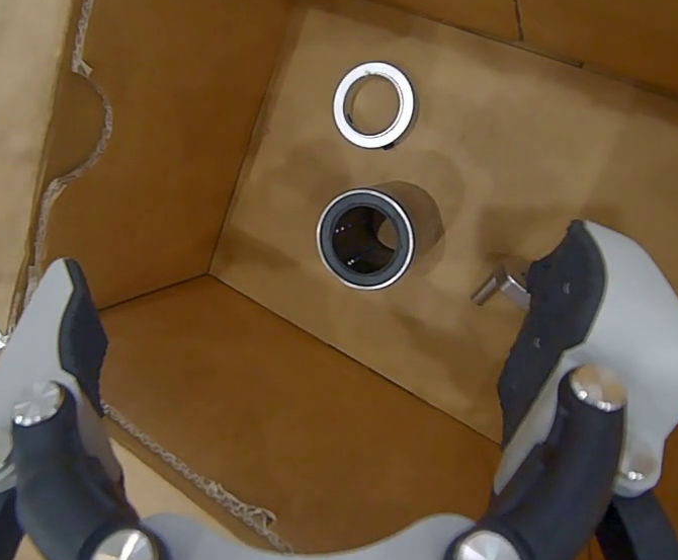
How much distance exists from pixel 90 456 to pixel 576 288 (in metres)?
0.089

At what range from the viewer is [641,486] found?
73mm

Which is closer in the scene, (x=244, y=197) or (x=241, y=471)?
(x=241, y=471)

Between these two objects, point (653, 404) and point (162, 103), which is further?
point (162, 103)

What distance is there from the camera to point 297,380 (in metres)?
0.293

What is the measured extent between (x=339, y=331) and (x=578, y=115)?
0.651ft

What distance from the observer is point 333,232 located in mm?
241

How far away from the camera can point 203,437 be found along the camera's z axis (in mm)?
225

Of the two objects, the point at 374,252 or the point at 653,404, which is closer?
the point at 653,404

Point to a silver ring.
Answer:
[370, 101]

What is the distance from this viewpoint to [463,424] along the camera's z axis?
316mm

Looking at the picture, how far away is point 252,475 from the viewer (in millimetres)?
218

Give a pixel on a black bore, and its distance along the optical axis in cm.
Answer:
(365, 240), 27.2 cm

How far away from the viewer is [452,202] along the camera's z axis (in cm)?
28.5

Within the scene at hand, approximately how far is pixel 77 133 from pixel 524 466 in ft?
0.713

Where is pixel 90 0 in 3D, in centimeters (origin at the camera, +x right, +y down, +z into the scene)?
(-10.1, -11.1, 17.7)

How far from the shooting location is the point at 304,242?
33.0 cm

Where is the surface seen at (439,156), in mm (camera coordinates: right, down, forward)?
(57, -72, 282)
